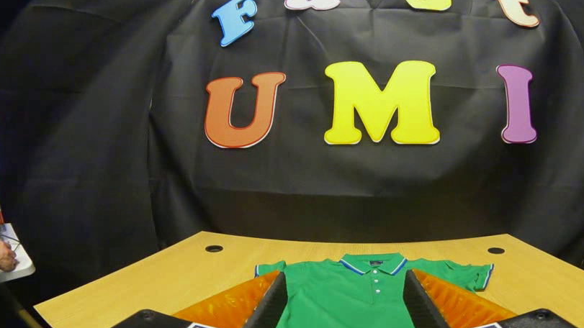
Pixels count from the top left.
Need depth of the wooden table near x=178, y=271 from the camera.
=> Around 47.9 cm
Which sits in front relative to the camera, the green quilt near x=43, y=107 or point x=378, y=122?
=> This image doesn't seem to have a green quilt in it.
